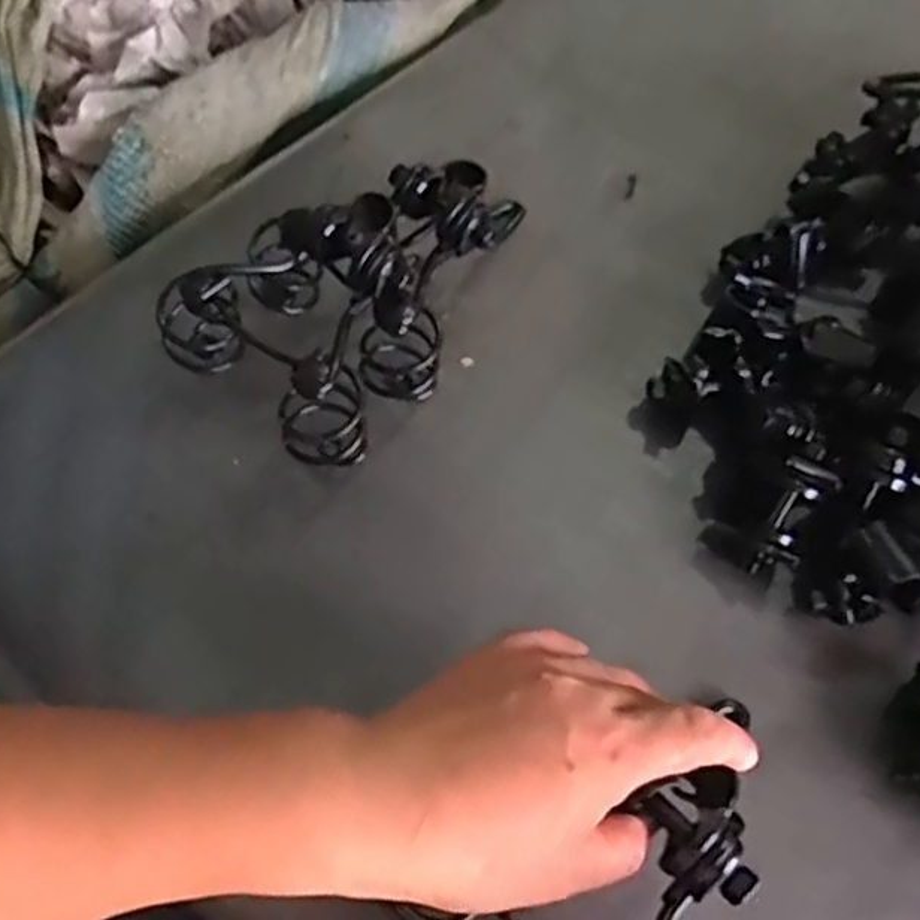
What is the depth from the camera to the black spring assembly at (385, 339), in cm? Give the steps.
Opposite edges: (282, 444), (522, 205)
Actual span across the view ~ 18.9 cm
Span in pixels = sqrt((522 - 282)**2 + (444 - 205)**2) = 339 px
Focal length ~ 900 px
Depth = focal length * actual span / span in pixels = 900 * 18.9 / 339 = 50.2 cm
